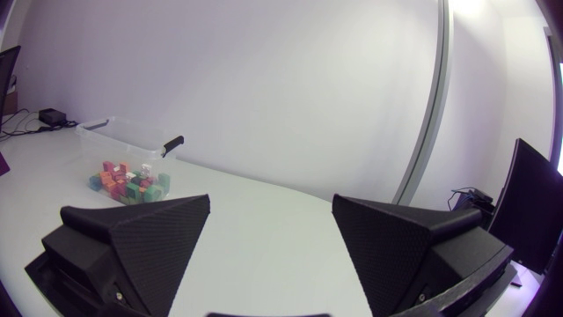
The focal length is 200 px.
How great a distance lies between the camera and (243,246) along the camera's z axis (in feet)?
1.370

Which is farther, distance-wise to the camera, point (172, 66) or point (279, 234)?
point (172, 66)

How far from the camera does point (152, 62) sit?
663 mm

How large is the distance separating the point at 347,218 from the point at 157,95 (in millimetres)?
837

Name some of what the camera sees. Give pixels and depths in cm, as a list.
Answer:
- container [123,136]: 49.1 cm

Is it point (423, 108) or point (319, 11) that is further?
point (423, 108)

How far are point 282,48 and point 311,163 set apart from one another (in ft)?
1.523

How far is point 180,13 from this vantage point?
2.010 feet

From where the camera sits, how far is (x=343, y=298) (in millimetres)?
313

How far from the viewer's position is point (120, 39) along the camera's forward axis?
61.2cm

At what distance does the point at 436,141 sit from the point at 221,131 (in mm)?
1072

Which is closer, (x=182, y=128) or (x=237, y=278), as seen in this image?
(x=237, y=278)

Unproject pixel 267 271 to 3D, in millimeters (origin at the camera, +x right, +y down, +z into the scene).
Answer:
(-12, 257, 362)

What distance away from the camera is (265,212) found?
1.918 ft

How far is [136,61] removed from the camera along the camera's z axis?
2.144ft

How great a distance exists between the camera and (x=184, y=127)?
0.744m

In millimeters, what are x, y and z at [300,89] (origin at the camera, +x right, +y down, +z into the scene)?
(101, -221, 724)

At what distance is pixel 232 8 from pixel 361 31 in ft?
1.707
